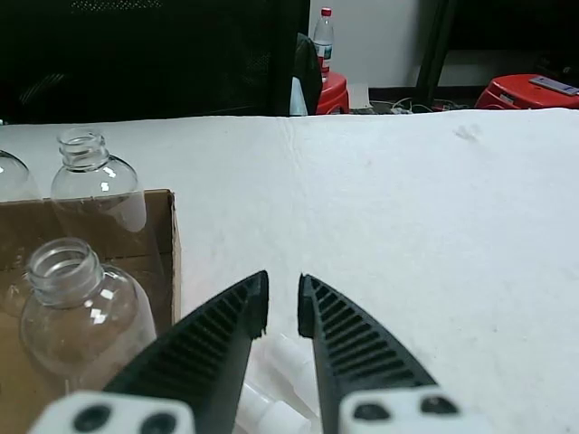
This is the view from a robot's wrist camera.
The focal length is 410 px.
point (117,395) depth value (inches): 3.0
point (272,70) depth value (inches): 24.4
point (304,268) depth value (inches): 11.6
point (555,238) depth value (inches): 13.2
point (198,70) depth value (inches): 23.2
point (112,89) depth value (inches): 22.9
